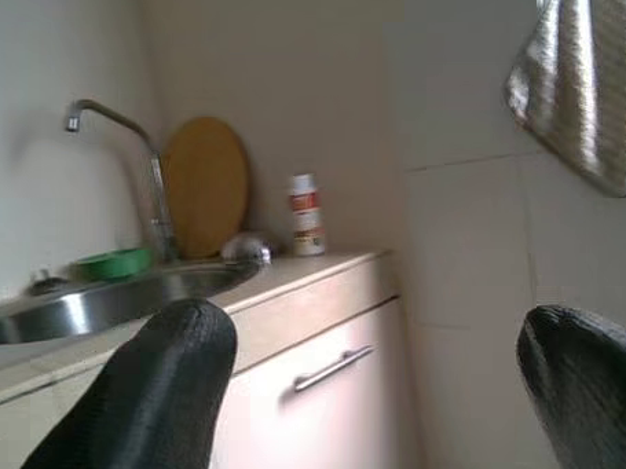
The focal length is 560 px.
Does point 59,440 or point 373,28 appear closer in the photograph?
point 59,440

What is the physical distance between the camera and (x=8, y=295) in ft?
3.36

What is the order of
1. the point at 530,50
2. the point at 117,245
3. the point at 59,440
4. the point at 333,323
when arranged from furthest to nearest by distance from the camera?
1. the point at 117,245
2. the point at 333,323
3. the point at 530,50
4. the point at 59,440

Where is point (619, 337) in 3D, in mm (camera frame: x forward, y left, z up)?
(75, -43, -14)

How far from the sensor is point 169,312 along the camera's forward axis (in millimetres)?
94

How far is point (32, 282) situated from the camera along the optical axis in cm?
105.2

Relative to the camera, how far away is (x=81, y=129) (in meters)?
1.13

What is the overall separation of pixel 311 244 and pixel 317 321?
0.592ft

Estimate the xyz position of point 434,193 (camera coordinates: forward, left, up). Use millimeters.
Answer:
(826, -180, 61)

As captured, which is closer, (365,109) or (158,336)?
(158,336)

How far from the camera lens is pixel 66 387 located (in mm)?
533

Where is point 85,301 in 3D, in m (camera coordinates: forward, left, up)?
(1.003, 0.400, -0.120)

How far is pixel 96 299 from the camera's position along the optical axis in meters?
1.02

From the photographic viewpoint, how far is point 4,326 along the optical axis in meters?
0.88

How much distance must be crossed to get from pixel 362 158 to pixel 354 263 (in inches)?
7.08

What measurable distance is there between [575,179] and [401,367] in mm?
397

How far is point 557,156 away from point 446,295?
270 mm

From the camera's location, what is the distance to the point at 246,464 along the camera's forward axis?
2.227ft

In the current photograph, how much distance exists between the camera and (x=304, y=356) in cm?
75.3

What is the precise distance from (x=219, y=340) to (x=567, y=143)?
66.1 cm

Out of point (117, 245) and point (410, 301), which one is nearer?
point (410, 301)

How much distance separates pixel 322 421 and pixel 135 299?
0.46 metres

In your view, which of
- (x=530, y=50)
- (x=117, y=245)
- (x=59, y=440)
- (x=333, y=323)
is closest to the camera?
(x=59, y=440)
